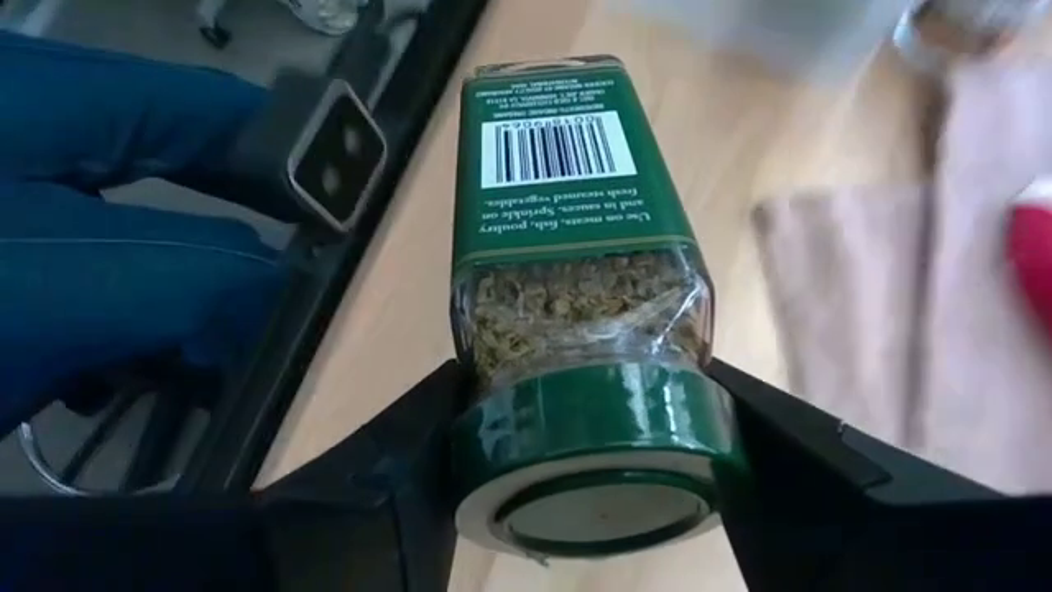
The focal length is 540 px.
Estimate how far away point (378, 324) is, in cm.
21.6
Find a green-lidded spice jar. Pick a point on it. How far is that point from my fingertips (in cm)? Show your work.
Where the fingertips would meet: pixel (577, 388), depth ≈ 10.9 cm
Green-lidded spice jar: pixel (597, 430), depth ≈ 6.4 cm
Ahead = object depth − fingertip depth = 6.4 − 10.9 = -4.5 cm
Right of the fingertips ≈ -0.2 cm
Down from the fingertips ≈ -0.2 cm
Straight-line distance = √(ahead² + right² + down²) = √((-4.5)² + (-0.2)² + (-0.2)²) = 4.5 cm
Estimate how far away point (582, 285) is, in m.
0.081
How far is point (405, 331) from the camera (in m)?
0.214
